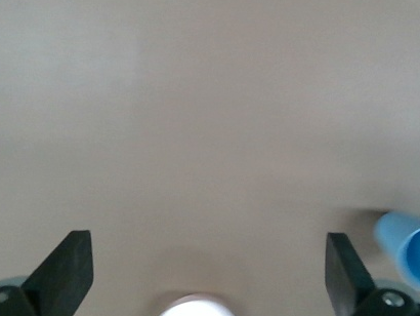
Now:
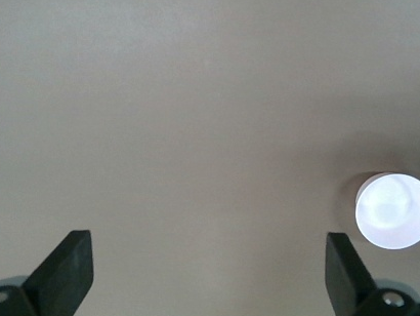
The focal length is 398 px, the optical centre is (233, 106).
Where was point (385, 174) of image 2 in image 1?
[196, 297]
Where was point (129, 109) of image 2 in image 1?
out of view
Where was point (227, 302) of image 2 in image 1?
out of view
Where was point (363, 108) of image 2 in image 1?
[185, 220]
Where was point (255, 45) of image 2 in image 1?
[81, 137]
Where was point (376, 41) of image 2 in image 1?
[208, 153]
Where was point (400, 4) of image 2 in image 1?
[236, 120]
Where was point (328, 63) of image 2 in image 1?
[155, 167]
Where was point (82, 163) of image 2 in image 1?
out of view
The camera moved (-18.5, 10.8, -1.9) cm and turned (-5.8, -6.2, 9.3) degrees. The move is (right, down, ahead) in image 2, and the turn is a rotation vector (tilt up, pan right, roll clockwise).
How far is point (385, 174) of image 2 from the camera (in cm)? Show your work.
Same point in image 1: (196, 297)
Lens distortion: small
With the camera's turn undone = (196, 297) rotated by (5.8, 6.2, -9.3) degrees = (266, 250)
Parallax in x = 266 − 385 = -119 px
Pixels from centre = 266 − 233 = 33 px
Depth = (focal length × move right − pixels from centre × move ahead) / parallax = (398 × (-18.5) − 33 × (-1.9)) / (-119) = (-7363 − (-62.7)) / (-119) = -7300.3 / (-119) = 61.3 cm
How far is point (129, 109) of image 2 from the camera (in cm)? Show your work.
Same point in image 1: out of view, so can't triangulate
Depth ≈ 63.3 cm
